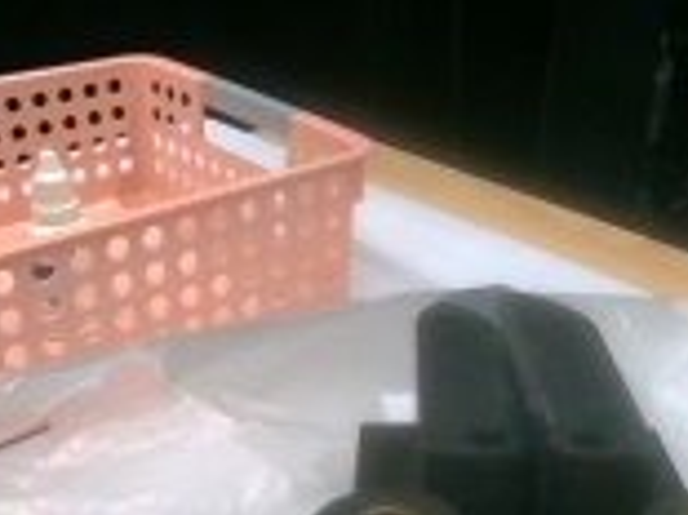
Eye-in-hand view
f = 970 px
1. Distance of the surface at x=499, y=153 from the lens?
The camera is 178.7 cm from the surface at x=499, y=153.
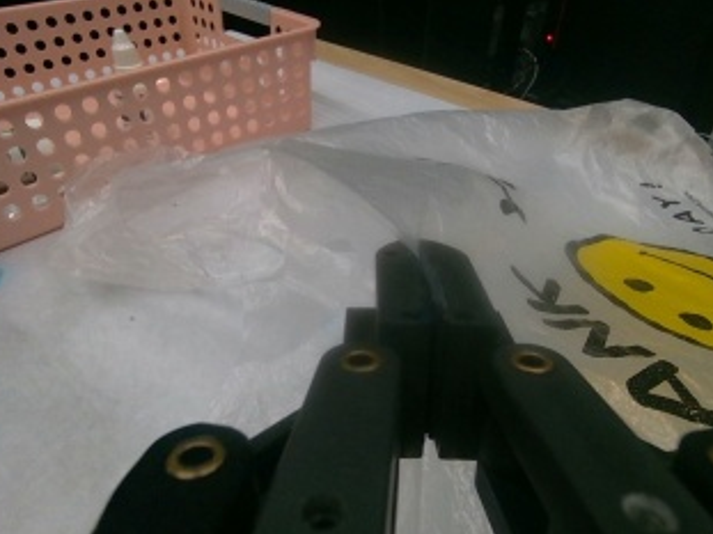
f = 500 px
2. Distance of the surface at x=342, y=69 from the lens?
The camera is 53.0 cm from the surface at x=342, y=69.
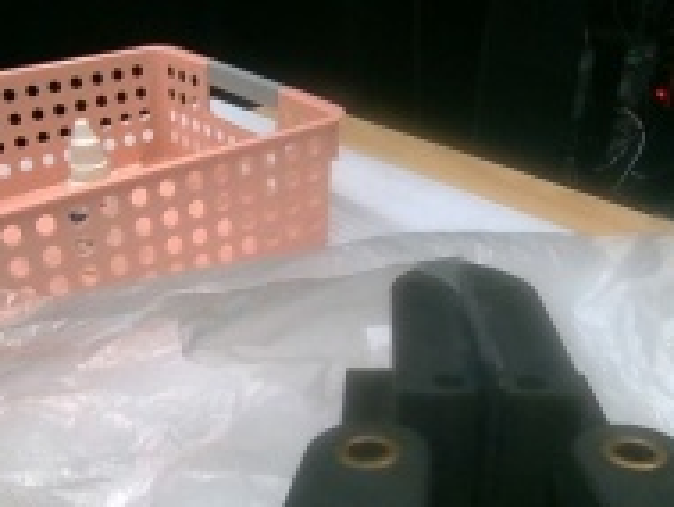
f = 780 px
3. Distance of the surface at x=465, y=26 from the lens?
The camera is 170.3 cm from the surface at x=465, y=26.
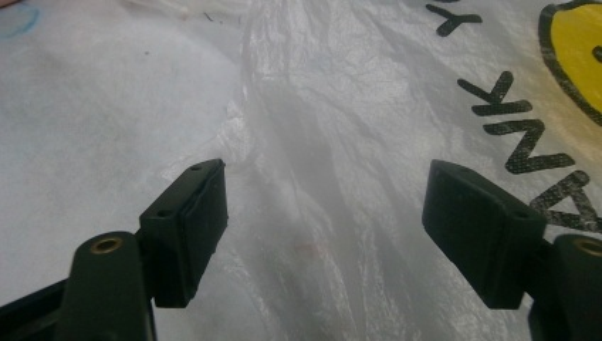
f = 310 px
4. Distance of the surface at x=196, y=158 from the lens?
The camera is 13.9 cm from the surface at x=196, y=158.
